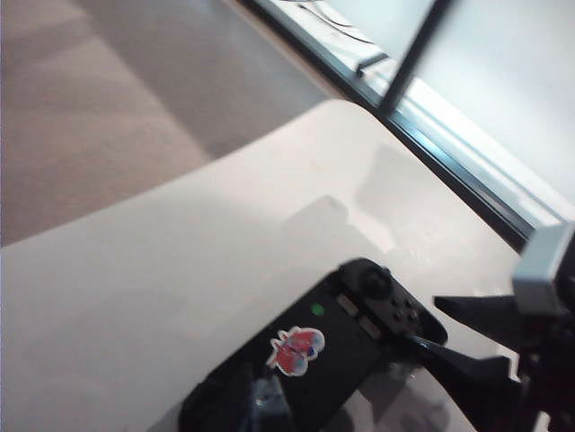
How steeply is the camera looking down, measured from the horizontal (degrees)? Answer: 52
